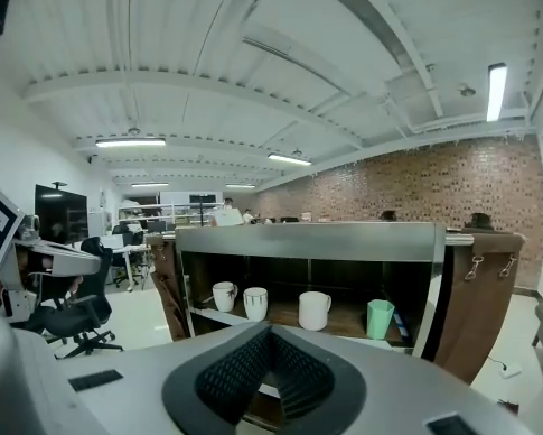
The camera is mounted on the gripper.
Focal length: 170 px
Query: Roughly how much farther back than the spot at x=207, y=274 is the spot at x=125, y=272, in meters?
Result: 2.10
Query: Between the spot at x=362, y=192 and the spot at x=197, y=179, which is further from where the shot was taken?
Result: spot at x=197, y=179
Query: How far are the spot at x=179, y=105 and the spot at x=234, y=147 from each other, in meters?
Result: 1.63
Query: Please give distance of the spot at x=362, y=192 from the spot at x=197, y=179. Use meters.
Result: 4.65
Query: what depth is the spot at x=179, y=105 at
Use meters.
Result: 2.15
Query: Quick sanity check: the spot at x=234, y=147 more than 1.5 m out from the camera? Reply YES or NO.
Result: YES
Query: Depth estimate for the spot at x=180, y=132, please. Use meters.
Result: 2.92
